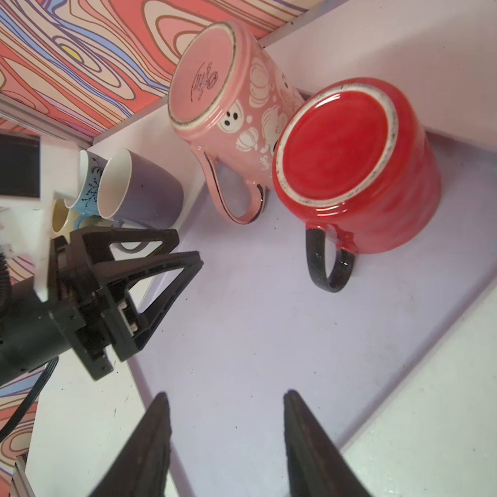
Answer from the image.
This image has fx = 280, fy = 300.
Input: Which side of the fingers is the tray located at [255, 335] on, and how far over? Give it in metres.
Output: 0.036 metres right
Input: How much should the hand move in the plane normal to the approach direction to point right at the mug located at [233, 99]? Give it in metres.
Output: 0.011 metres right; 0.087 metres up
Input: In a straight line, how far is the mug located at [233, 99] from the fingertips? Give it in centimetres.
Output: 17.1 centimetres
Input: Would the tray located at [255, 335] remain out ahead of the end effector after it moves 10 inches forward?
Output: No
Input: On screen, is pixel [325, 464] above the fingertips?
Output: No
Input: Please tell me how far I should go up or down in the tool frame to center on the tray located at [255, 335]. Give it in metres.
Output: 0.106 metres down
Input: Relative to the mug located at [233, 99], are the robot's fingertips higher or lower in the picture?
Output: Lower
